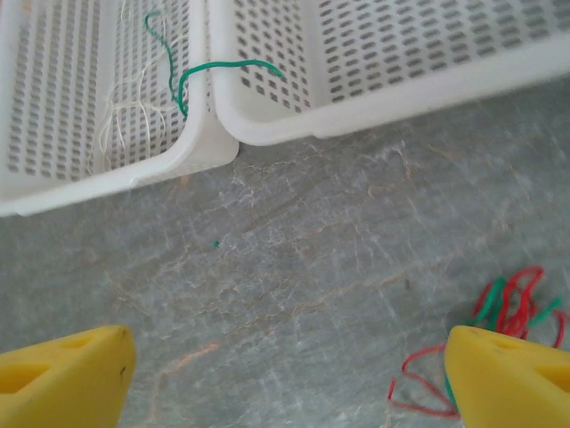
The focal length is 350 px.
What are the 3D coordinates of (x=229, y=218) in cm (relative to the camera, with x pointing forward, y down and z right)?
(32.8, 0.7, -5.6)

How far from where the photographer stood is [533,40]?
23.2cm

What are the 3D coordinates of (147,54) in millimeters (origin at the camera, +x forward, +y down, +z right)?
(407, -184, -166)

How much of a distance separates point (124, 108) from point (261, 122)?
28.5 cm

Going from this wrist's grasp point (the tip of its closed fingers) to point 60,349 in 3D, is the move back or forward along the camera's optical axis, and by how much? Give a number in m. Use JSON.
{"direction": "back", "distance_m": 0.017}

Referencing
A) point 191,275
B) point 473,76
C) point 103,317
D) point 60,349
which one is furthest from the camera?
point 103,317

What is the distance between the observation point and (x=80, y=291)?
0.41 m

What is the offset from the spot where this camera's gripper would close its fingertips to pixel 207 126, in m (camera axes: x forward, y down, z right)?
(0.132, -0.090, -0.053)

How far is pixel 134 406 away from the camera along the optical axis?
0.34 m

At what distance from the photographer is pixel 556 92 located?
0.23m

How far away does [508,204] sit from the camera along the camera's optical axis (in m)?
0.23

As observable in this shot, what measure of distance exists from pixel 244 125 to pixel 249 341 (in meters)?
0.19

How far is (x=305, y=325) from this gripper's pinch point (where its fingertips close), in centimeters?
19.5

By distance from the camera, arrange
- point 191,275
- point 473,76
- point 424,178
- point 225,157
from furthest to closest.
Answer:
1. point 191,275
2. point 225,157
3. point 424,178
4. point 473,76

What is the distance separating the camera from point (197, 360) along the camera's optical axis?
320mm

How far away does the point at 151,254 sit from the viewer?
0.36 meters

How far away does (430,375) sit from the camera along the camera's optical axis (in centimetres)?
23.5

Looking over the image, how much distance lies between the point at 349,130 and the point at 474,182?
0.12m

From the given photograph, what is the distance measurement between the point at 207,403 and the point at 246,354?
0.06m

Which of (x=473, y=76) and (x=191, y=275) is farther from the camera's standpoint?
(x=191, y=275)

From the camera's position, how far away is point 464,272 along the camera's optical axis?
9.28 inches

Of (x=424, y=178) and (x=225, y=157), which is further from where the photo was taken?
(x=225, y=157)

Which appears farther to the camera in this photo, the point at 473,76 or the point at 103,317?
the point at 103,317

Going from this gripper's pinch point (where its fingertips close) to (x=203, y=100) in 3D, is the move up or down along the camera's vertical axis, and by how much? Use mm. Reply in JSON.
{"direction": "up", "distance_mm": 106}

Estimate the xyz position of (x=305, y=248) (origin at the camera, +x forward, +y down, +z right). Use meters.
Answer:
(0.289, 0.031, 0.014)

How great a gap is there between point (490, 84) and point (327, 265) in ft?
0.56

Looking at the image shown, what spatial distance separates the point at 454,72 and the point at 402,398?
210 millimetres
